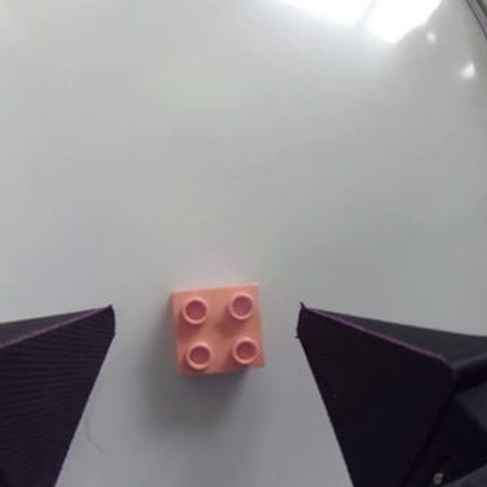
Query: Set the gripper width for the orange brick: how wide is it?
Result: about 3.1 cm
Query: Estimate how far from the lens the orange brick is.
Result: about 10.8 cm
